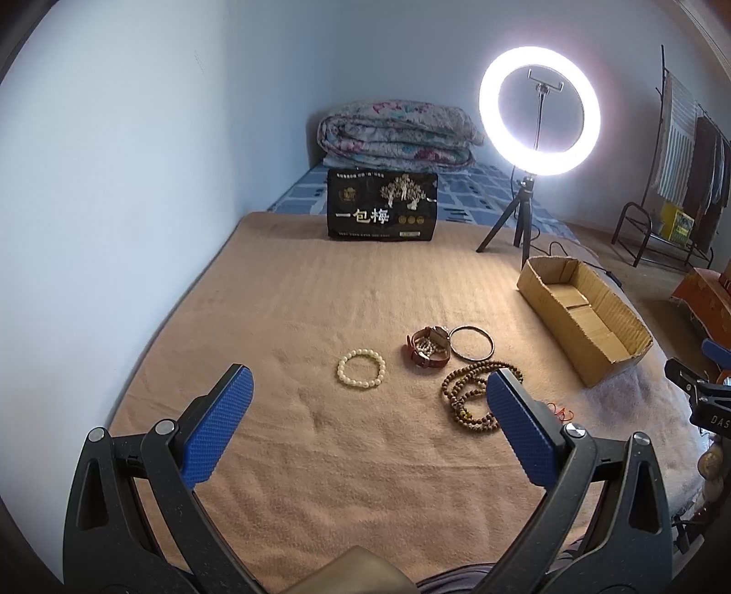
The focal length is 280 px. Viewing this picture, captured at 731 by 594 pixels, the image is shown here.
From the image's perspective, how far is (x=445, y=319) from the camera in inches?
16.44

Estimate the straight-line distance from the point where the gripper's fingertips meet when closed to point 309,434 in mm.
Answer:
196

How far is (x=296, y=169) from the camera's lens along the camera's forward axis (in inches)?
39.98

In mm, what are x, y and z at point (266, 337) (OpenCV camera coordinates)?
(-142, 69, 377)

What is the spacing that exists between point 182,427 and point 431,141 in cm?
128.8

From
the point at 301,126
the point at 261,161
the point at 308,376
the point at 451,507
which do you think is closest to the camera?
the point at 451,507

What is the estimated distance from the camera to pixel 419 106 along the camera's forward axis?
102.3cm

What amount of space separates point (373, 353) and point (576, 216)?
7.067 ft

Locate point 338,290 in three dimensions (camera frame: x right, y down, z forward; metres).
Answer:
(-0.046, 0.004, 0.466)

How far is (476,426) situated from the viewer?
27.4 centimetres

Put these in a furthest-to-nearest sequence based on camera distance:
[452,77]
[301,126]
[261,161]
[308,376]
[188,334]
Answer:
1. [452,77]
2. [301,126]
3. [261,161]
4. [188,334]
5. [308,376]

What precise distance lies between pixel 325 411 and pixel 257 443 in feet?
0.284

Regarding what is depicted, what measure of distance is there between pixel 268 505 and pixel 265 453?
5.9 centimetres

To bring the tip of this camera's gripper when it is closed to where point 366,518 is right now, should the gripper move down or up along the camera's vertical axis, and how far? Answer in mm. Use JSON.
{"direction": "down", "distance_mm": 182}

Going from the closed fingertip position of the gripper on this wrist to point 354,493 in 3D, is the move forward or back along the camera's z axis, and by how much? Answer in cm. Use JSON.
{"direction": "forward", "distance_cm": 9.1}

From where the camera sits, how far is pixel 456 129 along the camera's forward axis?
1.027 m

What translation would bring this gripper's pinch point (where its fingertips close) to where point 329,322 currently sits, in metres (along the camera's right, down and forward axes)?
(-0.054, 0.015, 0.276)

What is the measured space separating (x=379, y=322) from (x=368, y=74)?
150.6 cm

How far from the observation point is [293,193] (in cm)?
90.7

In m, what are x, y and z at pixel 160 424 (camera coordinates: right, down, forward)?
(-0.066, 0.043, 0.064)

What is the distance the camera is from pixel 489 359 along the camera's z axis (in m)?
0.353

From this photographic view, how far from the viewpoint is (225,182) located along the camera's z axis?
1.806ft

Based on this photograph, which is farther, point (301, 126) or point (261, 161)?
point (301, 126)

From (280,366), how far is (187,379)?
0.135m

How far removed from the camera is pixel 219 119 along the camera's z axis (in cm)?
46.6

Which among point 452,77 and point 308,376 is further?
point 452,77

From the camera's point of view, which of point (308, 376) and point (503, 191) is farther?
point (503, 191)
